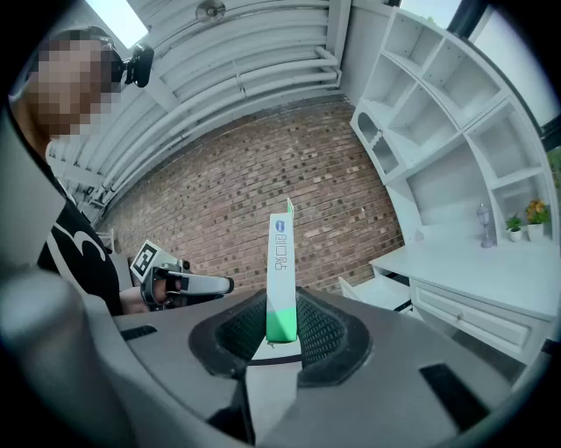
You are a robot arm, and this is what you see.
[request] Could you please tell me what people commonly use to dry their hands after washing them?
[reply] A towel
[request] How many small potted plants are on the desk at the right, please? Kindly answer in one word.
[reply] Two
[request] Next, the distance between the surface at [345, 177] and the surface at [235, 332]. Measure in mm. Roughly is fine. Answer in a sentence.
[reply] I get 1229 mm.
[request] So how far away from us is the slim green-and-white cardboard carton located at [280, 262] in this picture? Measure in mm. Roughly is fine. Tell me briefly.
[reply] Estimated at 111 mm.
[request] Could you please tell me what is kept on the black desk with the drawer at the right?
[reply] The desk is white, not black.
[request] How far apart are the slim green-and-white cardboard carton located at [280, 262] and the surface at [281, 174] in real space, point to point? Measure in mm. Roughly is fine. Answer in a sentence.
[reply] I get 1092 mm.
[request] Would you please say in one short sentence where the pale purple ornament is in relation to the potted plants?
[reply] It is next to the potted plants, on their left.
